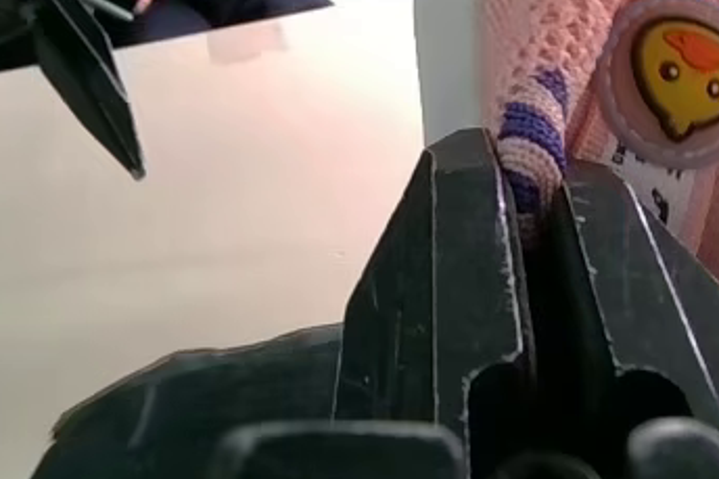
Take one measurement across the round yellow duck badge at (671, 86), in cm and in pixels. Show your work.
True span: about 2.5 cm
Edge pixels: (646, 160), (702, 2)
Span in the image = sqrt((702 - 646)^2 + (160 - 2)^2) = 168 px
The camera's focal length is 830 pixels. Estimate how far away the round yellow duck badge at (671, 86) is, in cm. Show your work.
Depth = focal length * true span / span in the image = 830 * 2.5 / 168 = 12.4 cm
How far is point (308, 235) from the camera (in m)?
0.40
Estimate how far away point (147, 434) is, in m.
0.07
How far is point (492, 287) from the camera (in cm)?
6.9
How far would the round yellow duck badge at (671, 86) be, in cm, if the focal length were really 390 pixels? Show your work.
Depth = focal length * true span / span in the image = 390 * 2.5 / 168 = 5.8 cm
